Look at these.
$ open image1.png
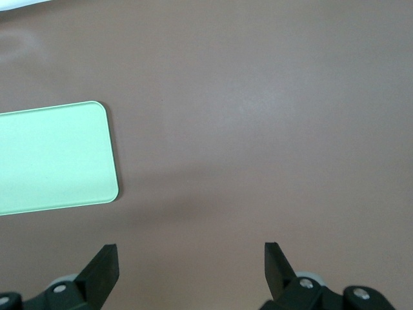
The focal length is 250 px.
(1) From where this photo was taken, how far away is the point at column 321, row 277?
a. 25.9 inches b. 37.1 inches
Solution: a
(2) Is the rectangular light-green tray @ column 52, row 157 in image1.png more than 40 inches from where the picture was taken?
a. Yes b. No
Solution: b
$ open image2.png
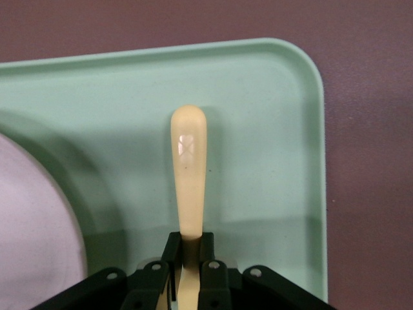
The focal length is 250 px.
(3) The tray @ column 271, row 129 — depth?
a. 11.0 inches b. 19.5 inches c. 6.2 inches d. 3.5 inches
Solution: c
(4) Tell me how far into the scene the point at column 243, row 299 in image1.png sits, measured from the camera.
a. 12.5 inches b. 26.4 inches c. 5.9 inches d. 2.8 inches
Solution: b
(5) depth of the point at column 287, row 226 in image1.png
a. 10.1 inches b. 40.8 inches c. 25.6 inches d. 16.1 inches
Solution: c
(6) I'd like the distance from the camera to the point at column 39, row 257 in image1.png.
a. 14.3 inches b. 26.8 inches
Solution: b
